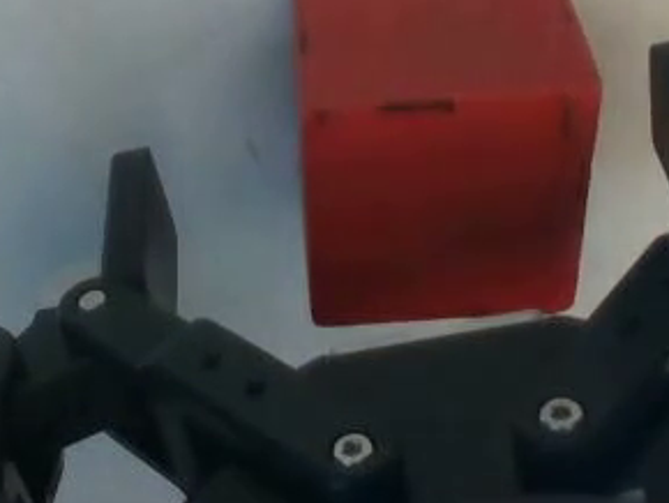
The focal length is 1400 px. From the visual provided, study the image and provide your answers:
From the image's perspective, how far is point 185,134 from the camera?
293mm

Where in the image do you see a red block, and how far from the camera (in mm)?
(437, 128), 231 mm

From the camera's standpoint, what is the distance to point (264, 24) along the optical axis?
0.278m

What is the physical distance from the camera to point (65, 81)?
28.3 cm

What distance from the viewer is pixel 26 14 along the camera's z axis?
273 mm

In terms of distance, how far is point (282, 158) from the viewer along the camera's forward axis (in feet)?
0.977

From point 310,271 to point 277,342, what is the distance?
85mm

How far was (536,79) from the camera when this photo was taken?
0.231 metres

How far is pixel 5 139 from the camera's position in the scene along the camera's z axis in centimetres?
29.1

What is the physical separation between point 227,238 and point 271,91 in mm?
39

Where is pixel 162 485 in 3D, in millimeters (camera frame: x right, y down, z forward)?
(-44, 61, 359)

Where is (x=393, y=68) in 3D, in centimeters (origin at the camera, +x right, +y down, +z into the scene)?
(1.0, -3.1, 23.7)

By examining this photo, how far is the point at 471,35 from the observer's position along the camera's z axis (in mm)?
244

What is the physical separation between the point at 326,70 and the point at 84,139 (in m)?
0.074
